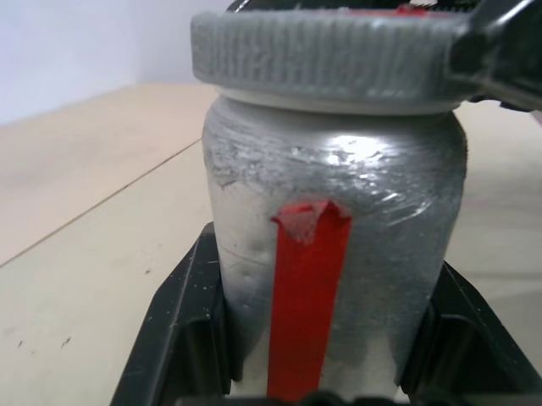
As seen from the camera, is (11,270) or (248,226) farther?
(11,270)

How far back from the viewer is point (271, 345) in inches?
2.35

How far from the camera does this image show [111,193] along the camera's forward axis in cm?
31.1

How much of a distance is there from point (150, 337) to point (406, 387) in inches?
2.04

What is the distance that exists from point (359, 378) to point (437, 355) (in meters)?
0.015

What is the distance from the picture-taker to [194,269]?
6.7 cm

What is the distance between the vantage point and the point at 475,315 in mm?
59

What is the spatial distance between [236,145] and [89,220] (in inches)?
10.32

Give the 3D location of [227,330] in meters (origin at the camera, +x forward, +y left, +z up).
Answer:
(0.066, 0.009, -0.025)

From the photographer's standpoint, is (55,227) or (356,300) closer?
(356,300)

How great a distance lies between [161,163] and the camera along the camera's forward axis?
0.361m

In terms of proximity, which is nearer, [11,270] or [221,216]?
[221,216]

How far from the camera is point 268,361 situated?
0.062 m

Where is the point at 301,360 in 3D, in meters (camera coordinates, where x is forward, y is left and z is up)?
(0.060, -0.005, -0.029)

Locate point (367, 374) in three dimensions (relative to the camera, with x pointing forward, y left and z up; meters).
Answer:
(0.063, -0.018, -0.032)

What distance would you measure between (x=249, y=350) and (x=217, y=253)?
20mm

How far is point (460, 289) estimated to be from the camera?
64mm

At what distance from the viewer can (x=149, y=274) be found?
8.06 inches

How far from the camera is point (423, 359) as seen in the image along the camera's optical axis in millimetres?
64
